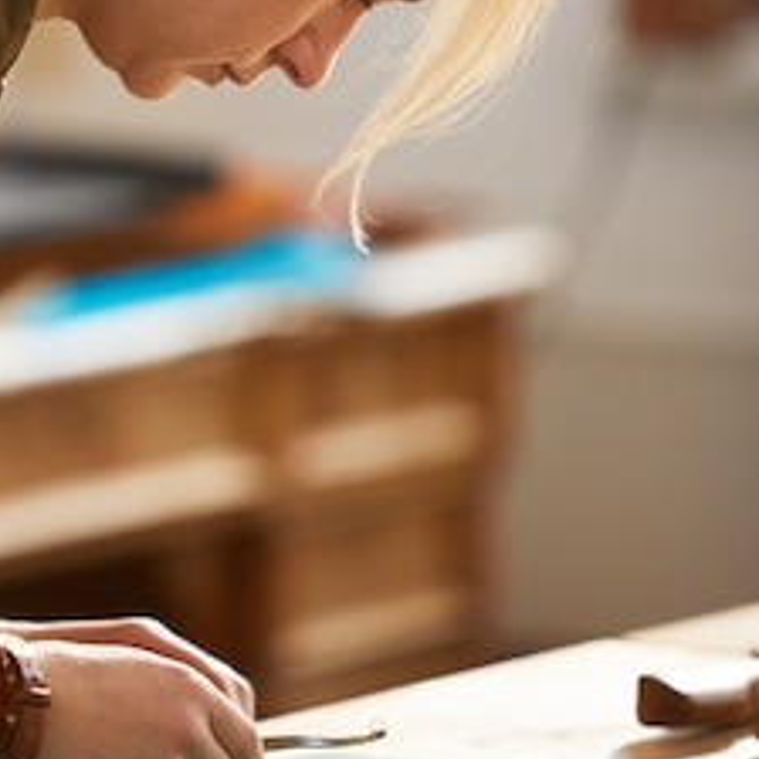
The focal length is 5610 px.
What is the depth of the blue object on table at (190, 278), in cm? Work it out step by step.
Edges: (20, 302), (362, 261)
Real size ≈ 33.4 cm
Size in pixels = √((362 − 20)² + (302 − 261)²) = 344 px
Distance = focal length × real size / size in pixels = 5610 × 33.4 / 344 = 544.7 cm
